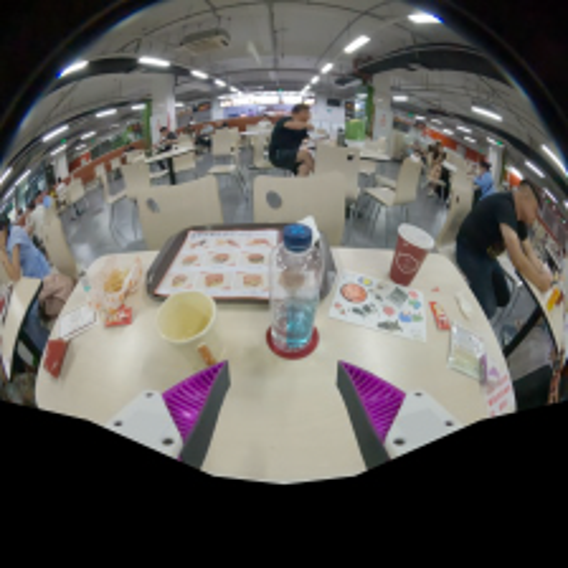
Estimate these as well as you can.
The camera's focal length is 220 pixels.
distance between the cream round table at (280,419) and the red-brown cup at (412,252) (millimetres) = 396
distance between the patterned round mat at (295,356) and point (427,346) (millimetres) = 259
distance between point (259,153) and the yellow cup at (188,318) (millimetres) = 2819
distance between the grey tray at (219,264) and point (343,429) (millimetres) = 424
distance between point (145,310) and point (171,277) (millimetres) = 105
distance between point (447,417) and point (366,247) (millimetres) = 2100
